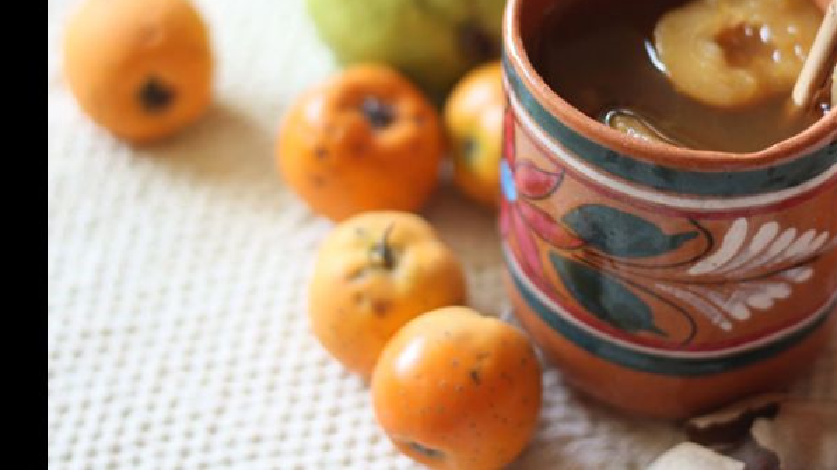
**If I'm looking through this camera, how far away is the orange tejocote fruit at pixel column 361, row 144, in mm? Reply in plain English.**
In this image, the depth of the orange tejocote fruit at pixel column 361, row 144 is roughly 466 mm.

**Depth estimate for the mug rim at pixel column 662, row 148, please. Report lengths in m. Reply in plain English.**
From where the picture was taken, the mug rim at pixel column 662, row 148 is about 0.373 m away.

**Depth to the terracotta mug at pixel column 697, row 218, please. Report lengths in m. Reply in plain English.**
The terracotta mug at pixel column 697, row 218 appears at a camera distance of 0.380 m.

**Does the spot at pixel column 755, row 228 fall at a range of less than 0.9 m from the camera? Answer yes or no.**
yes

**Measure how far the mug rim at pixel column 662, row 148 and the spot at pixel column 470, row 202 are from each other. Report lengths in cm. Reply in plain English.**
The vector from the mug rim at pixel column 662, row 148 to the spot at pixel column 470, row 202 has a length of 12.5 cm.

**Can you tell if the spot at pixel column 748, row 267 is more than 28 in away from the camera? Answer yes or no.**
no

